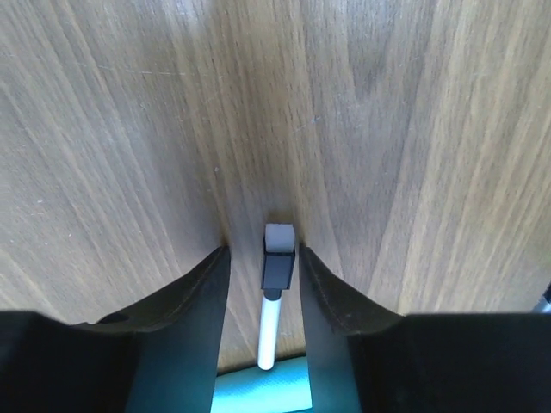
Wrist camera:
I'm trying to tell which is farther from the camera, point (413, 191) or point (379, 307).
Point (413, 191).
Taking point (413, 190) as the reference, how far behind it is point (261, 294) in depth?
3.5 cm.
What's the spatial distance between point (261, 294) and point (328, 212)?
5.9 cm.
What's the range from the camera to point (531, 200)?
14.2 cm.
